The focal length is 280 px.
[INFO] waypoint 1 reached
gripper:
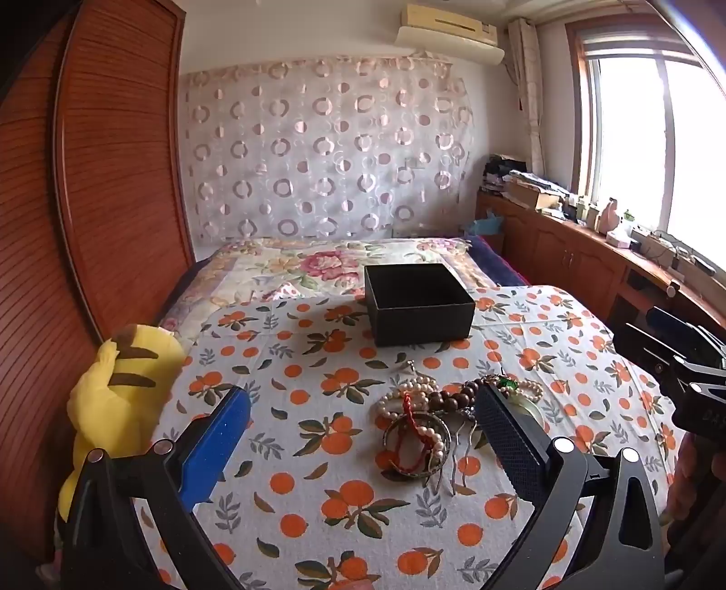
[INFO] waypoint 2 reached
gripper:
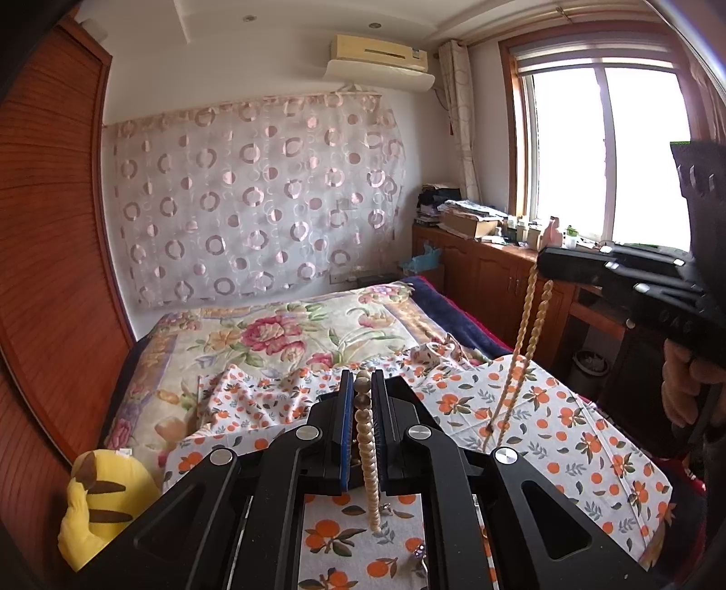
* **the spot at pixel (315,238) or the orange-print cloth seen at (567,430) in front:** the orange-print cloth seen at (567,430)
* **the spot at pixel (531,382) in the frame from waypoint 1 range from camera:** 11.2 inches
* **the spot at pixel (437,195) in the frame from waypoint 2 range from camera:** 80.1 inches
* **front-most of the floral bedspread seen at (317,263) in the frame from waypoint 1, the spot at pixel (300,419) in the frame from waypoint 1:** the spot at pixel (300,419) in the frame from waypoint 1
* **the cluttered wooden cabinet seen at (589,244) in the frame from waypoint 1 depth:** 42.8 inches
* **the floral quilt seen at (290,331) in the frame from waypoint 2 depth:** 45.7 inches
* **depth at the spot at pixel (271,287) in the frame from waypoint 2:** 82.3 inches
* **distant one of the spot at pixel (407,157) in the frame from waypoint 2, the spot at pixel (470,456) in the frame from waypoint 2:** the spot at pixel (407,157) in the frame from waypoint 2
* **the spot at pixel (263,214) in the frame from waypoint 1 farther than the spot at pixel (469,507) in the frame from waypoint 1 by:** 72.2 inches
